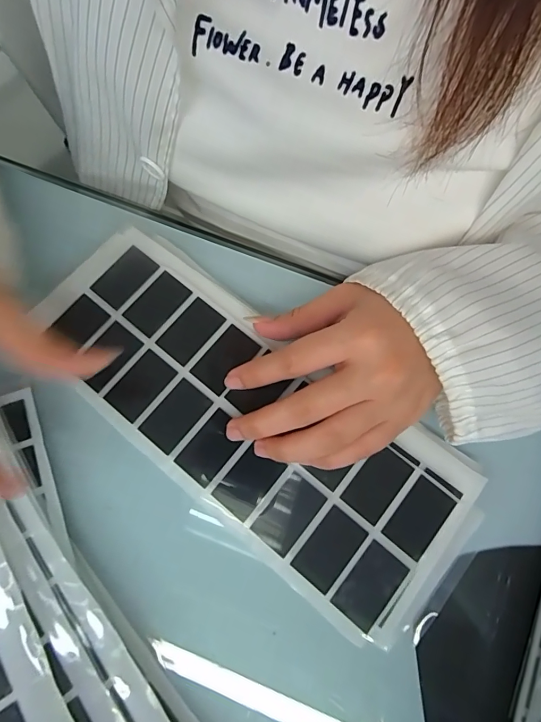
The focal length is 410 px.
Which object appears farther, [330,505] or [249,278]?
[249,278]

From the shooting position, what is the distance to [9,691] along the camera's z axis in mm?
198

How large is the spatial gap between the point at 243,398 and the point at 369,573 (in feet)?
0.39

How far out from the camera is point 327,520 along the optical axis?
0.23m

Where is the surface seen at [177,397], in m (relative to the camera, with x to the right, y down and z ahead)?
(-0.056, 0.022, 0.249)

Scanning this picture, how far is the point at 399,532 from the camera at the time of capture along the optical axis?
229 mm

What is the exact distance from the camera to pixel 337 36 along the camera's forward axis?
6.82 inches

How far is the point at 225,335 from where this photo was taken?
261mm

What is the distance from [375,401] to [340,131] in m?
0.13

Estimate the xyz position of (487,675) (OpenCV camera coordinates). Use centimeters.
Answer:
(12.4, 18.0, 23.6)

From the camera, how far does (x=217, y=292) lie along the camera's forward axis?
0.871 feet

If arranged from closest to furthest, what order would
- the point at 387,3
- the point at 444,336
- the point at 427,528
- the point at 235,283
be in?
the point at 387,3 < the point at 444,336 < the point at 427,528 < the point at 235,283

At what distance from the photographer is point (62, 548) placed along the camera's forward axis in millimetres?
226

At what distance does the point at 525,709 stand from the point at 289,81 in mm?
324

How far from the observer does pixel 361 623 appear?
218 mm

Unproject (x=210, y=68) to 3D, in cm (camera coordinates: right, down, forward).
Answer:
(-2.7, -13.3, 18.8)

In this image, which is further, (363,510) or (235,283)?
(235,283)

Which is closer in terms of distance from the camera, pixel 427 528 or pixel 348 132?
pixel 348 132

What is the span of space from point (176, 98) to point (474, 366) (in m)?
0.20

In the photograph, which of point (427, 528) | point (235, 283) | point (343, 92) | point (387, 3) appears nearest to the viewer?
point (387, 3)

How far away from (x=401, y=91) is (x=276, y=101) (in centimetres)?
5.6

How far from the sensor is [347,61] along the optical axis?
177mm

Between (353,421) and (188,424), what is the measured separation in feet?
0.32
